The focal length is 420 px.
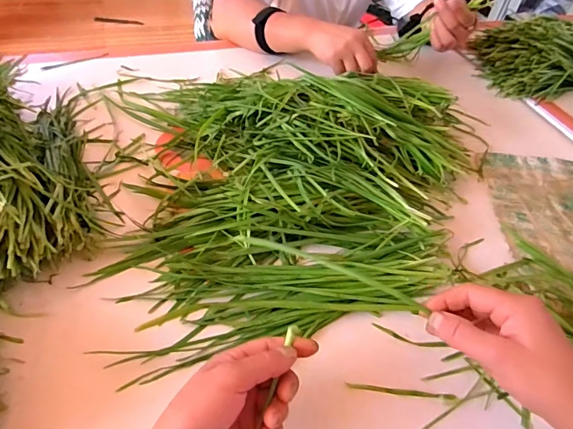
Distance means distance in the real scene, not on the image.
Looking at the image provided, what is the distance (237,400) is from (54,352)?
0.198 metres

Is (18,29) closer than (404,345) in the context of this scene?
No

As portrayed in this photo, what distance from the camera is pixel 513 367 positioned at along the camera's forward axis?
0.284 meters

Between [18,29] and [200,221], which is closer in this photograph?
[200,221]

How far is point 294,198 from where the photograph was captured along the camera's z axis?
49.0 cm

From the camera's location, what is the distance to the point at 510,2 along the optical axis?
2266 millimetres

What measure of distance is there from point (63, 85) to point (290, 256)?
465mm

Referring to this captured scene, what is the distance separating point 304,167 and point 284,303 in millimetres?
173

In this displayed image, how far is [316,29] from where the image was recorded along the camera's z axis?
2.240 feet

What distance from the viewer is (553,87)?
0.735 metres

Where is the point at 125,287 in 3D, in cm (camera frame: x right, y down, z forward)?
(-16.8, 7.6, 42.4)

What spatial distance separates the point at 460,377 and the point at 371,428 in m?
0.099

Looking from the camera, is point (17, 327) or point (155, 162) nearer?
point (17, 327)

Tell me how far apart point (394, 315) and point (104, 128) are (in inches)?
18.21

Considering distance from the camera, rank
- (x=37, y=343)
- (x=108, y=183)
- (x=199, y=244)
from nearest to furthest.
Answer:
(x=37, y=343) < (x=199, y=244) < (x=108, y=183)

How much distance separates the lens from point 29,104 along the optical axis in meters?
0.603

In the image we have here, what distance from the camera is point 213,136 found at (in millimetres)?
574

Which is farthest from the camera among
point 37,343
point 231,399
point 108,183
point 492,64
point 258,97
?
point 492,64

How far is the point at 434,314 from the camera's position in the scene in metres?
0.325

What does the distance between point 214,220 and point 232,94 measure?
228 mm

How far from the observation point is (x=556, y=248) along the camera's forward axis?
0.514 metres

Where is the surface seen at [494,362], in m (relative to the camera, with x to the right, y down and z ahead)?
(0.139, 0.100, 0.285)

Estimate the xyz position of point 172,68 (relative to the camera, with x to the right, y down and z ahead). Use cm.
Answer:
(-19.7, -25.4, 71.0)
